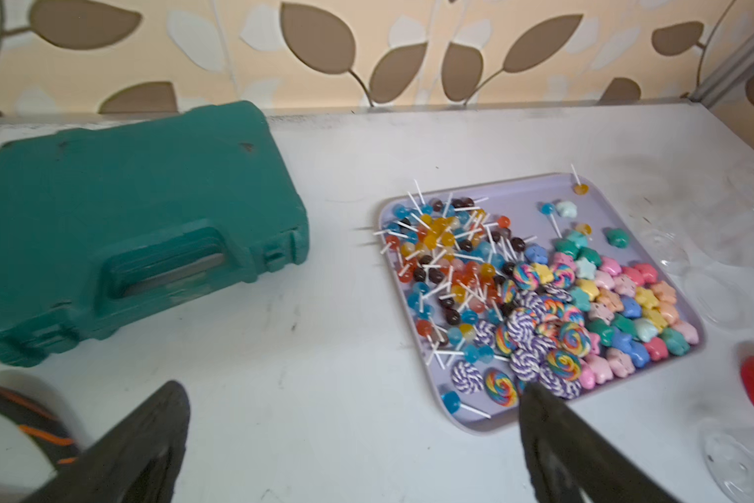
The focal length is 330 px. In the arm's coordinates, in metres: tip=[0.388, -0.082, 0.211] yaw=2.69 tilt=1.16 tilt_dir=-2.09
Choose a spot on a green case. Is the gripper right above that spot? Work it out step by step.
Green case: pixel (127, 229)
Going straight down, the gripper lands at: (316, 464)
Gap right in the picture ≈ -0.166 m
Gap up in the picture ≈ 0.142 m
Picture right, in the arm's axes = (cos(yaw), sin(yaw)) = (cos(2.69), sin(2.69)) = (-0.900, 0.436)
Picture up, in the arm's axes = (-sin(yaw), cos(yaw)) = (-0.436, -0.900)
Move = gap right · picture right + gap up · picture up = -0.166 · (-0.900, 0.436) + 0.142 · (-0.436, -0.900) = (0.087, -0.200) m
Goal = tip + move = (0.388, -0.082) + (0.087, -0.200) = (0.475, -0.282) m
Distance to move = √(0.087² + (-0.200)²) = 0.218 m
Lined up (within 0.02 m)? 0.218 ≥ 0.02, so no
